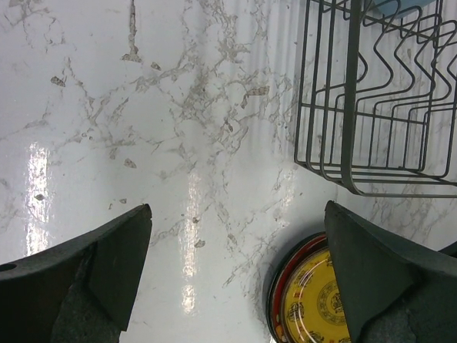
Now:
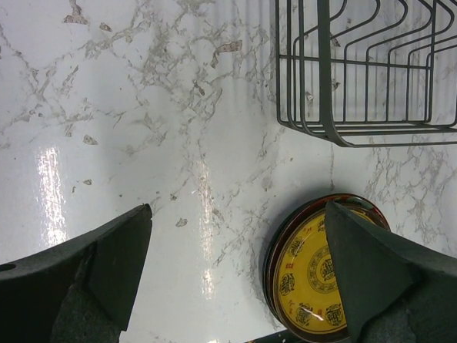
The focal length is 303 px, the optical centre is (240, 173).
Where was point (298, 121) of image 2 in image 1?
[310, 161]
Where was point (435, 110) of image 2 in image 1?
[427, 159]
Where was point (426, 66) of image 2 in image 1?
[423, 122]
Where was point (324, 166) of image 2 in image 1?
hidden
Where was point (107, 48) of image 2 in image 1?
[155, 84]
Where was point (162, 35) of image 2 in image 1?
[203, 76]
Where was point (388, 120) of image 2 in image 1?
[387, 166]
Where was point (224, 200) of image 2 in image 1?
[239, 226]
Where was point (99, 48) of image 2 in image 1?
[148, 83]
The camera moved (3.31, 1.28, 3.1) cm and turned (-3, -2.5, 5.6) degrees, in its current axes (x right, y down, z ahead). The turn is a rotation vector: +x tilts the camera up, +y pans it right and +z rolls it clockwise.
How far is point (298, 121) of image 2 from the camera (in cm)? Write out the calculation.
Same point in image 1: (310, 161)
Lens distortion: small
Corrected for the turn = (310, 161) rotated by (3, 2.5, -5.6) degrees = (322, 137)
Disparity in x = 322 - 298 = 24 px
Pixels from centre = 322 - 240 = 82 px
Depth = (focal length × move right - pixels from centre × move ahead) / disparity = (303 × 3.31 - 82 × 3.1) / 24 = (1002.93 - 254.2) / 24 = 748.73 / 24 = 31.2 cm
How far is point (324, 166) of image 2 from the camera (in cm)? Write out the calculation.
Same point in image 1: hidden, so can't triangulate
Depth ≈ 33.3 cm
